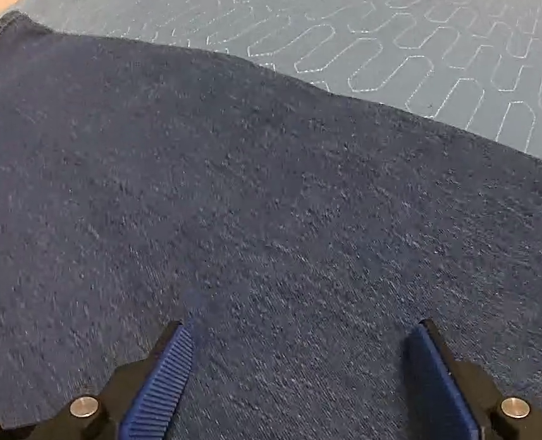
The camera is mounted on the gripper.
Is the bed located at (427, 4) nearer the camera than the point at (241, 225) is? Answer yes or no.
no
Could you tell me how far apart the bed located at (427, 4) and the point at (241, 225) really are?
10.9 inches
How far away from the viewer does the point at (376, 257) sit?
5.0 inches
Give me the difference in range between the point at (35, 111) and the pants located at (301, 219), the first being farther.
2.2 inches
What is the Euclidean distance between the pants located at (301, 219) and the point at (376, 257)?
1.2 inches
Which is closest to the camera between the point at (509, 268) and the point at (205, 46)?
the point at (509, 268)
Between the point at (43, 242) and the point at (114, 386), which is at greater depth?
the point at (43, 242)
